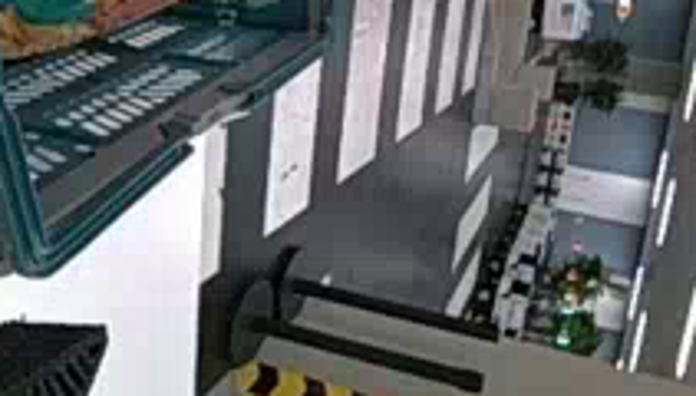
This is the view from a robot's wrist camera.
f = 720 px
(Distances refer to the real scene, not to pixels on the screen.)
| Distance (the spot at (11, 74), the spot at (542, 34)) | 30ft |
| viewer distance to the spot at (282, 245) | 10ft |
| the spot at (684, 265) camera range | 31ft |
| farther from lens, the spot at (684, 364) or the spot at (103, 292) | The spot at (684, 364) |
